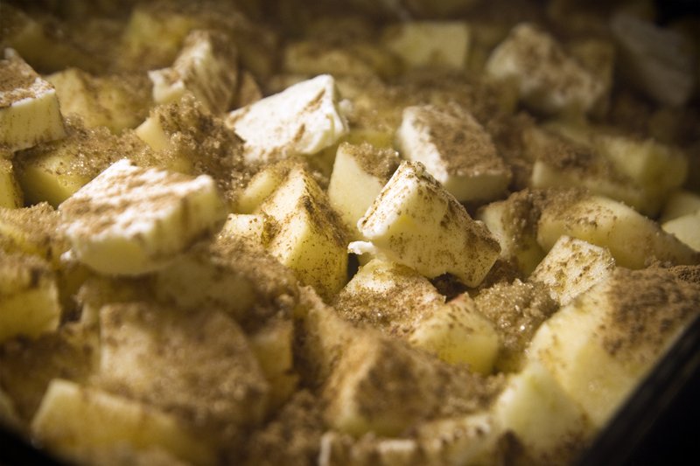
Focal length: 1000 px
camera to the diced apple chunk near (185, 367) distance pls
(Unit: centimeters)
13.9 cm
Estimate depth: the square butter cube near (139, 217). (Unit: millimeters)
143 mm
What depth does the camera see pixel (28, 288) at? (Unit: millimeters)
148 mm
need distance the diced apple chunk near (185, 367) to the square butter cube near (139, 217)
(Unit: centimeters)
2.2 cm
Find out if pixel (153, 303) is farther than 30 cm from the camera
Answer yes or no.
No
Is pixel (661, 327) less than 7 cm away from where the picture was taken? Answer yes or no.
No
